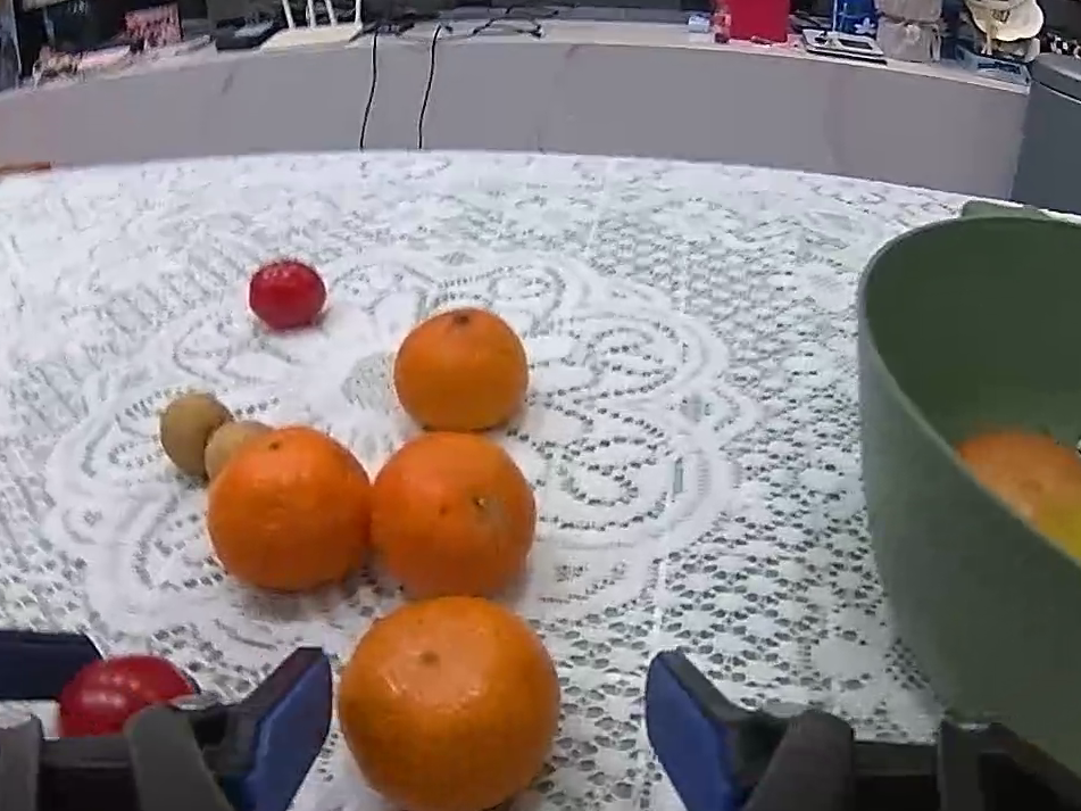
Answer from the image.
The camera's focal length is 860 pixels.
What would you say the width of the large yellow-orange fruit at <449, 693> is (mm)?
=> Somewhere near 45 millimetres.
what is distance between the large yellow-orange fruit at <449, 693> and the yellow fruit at <1037, 477>
Use mm.
=> Around 140 millimetres, point to point.
Find the distance between the large yellow-orange fruit at <449, 693> and the camera. Use mm.
=> Its depth is about 161 millimetres.
